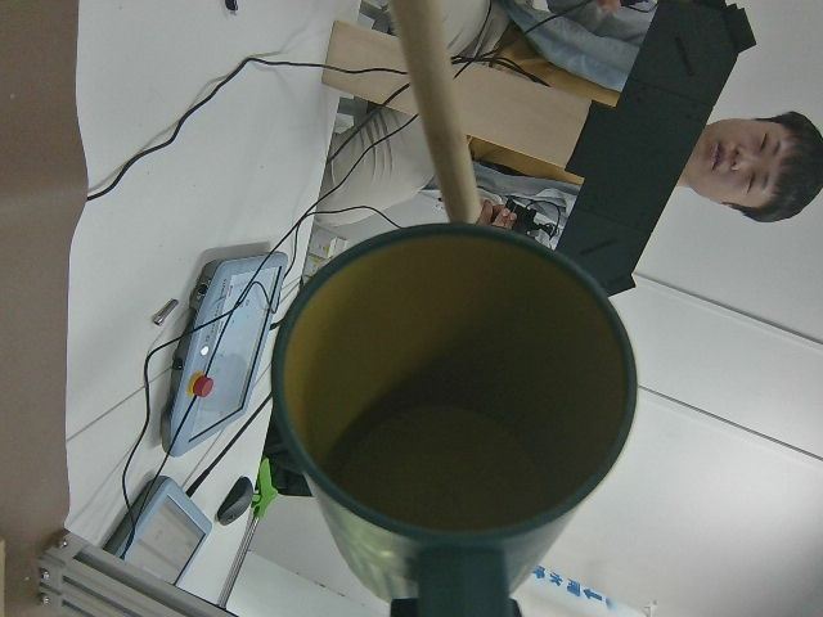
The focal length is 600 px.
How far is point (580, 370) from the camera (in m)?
0.141
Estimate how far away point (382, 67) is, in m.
0.887
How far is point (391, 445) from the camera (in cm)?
18.5
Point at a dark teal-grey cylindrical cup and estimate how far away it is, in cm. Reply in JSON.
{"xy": [453, 369], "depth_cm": 17.4}
